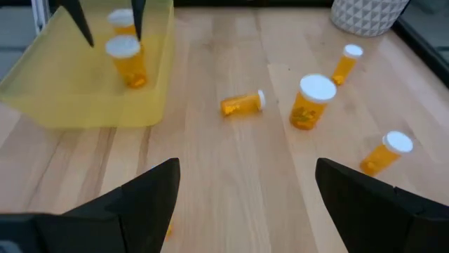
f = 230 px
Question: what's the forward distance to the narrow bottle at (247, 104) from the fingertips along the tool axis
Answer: 8.8 in

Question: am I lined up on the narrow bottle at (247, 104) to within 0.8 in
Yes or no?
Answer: no

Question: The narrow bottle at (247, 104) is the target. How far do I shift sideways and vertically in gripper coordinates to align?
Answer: 0.8 in right, 1.1 in down

